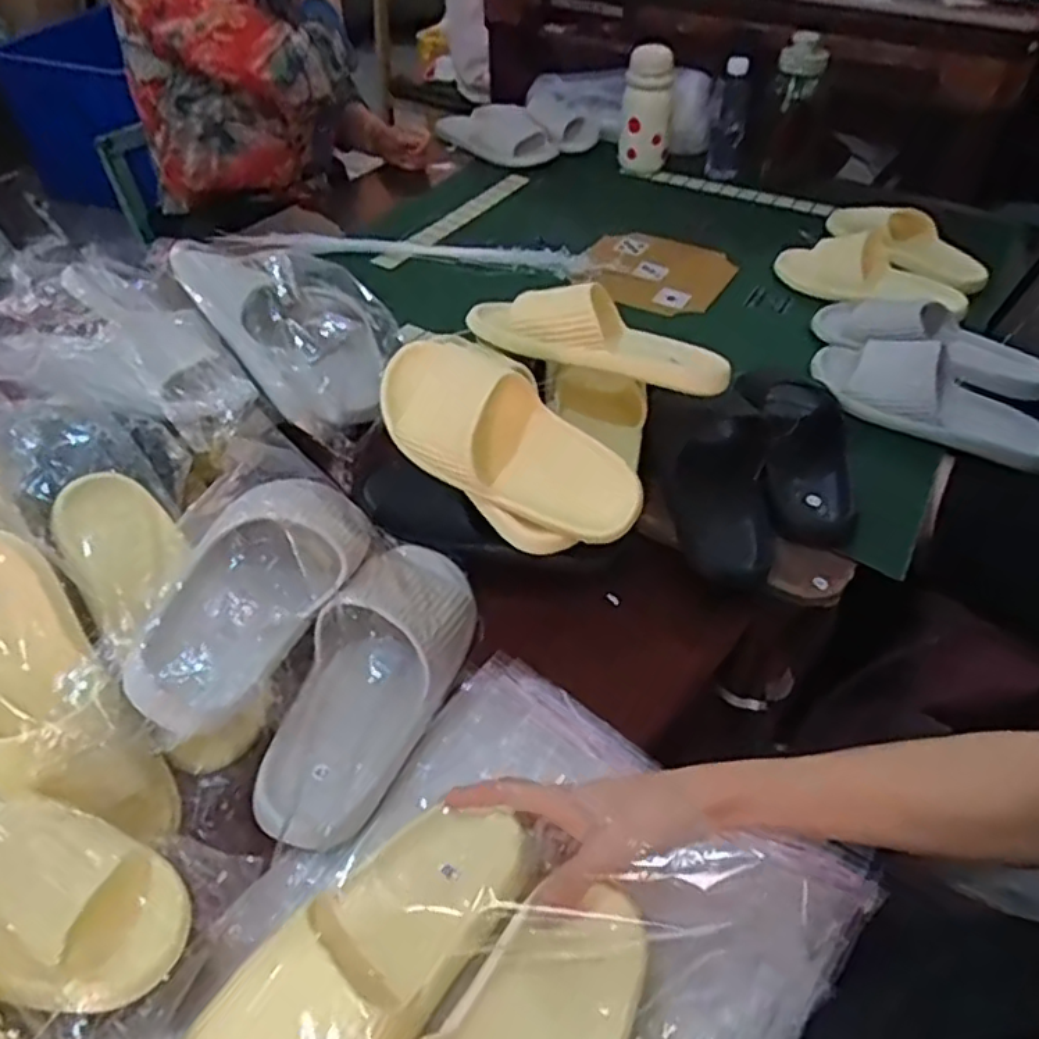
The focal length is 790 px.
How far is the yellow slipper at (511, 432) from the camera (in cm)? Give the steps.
Edge pixels: (395, 354), (619, 540)
True size parallel to the image plane ≈ 24.4 cm
Apparent size = √((619 − 395)² + (540 − 354)²) = 291 px
Depth = focal length × true size ÷ apparent size = 790 × 24.4 ÷ 291 = 66.2 cm
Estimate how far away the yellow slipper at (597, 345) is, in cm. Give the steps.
Edge pixels: (469, 310), (731, 370)
True size parallel to the image plane ≈ 24.6 cm
Apparent size = √((731 − 469)² + (370 − 310)²) = 269 px
Depth = focal length × true size ÷ apparent size = 790 × 24.6 ÷ 269 = 72.2 cm
